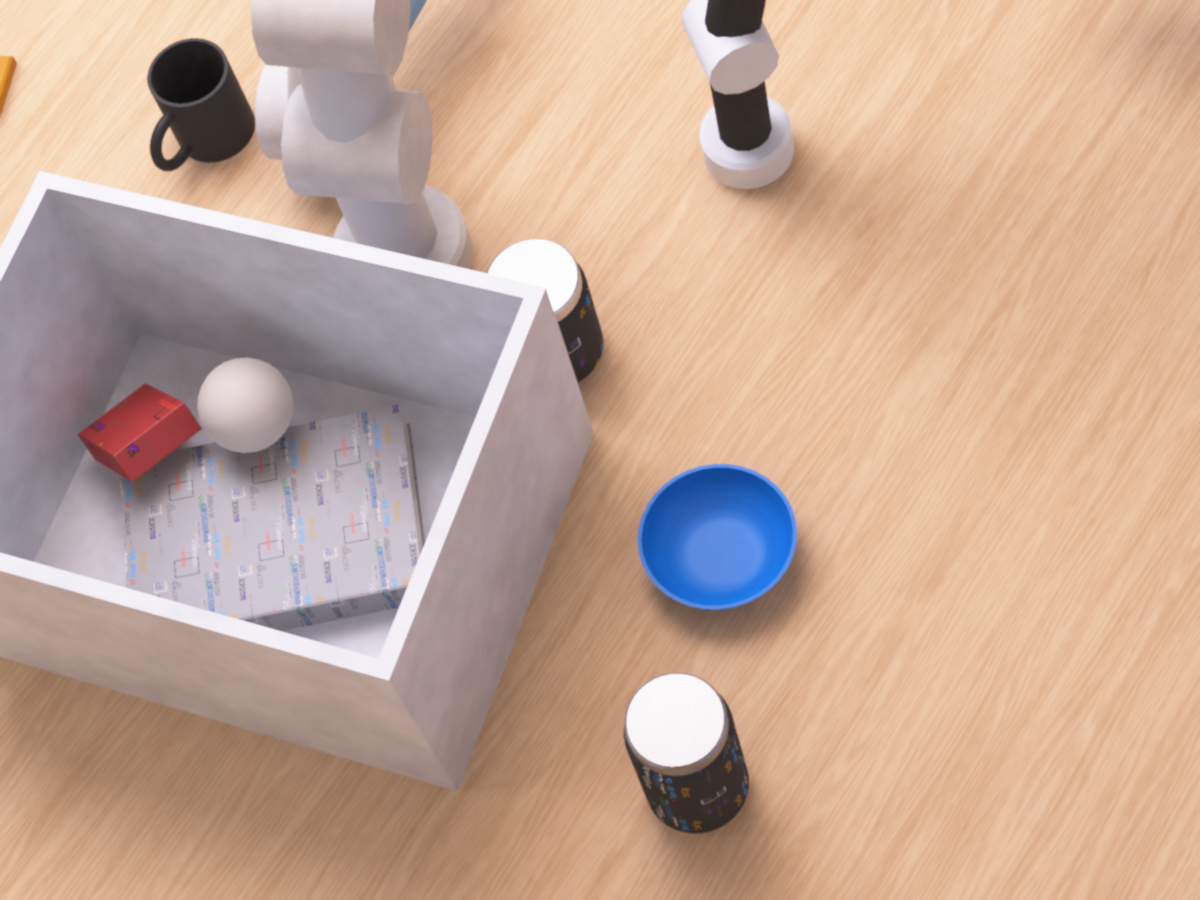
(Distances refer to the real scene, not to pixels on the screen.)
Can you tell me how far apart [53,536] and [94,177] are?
335mm

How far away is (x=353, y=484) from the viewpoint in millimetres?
1803

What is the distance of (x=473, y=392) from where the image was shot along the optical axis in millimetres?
1812

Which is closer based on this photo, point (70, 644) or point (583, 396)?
point (70, 644)

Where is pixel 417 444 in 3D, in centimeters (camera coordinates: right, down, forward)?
(-14.1, -0.4, 184.8)

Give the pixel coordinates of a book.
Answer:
[281, 524]

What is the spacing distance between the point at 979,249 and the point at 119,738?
2.477 ft

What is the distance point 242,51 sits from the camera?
2.05m

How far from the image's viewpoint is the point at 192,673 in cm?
167.3

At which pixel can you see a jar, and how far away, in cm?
(686, 753), 156.3 cm

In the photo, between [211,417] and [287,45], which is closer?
[287,45]

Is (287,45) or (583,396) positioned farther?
(583,396)

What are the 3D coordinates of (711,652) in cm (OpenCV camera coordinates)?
(8.1, 14.7, 173.7)

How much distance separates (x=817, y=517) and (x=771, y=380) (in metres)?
0.12

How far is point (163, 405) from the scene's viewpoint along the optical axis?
5.969 feet

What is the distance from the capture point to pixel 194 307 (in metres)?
1.85

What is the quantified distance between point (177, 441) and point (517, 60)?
1.480 ft

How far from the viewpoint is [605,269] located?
189.8cm

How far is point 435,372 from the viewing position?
5.912 feet
